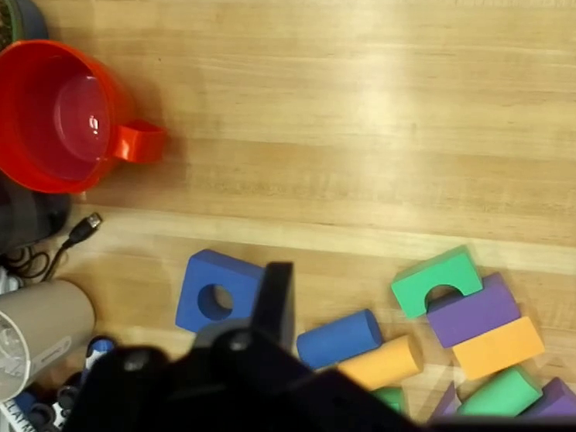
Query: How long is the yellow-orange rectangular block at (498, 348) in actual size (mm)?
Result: Approx. 76 mm
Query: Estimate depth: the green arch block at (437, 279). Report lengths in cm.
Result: Approx. 51.5 cm
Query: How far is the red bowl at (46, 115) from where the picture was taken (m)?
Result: Approx. 0.582 m
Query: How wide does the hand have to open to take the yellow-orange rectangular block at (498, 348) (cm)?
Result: Approx. 3.7 cm
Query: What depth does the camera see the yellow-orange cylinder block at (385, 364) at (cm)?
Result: Approx. 53.2 cm
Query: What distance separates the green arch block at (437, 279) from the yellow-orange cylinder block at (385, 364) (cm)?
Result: Approx. 9.4 cm
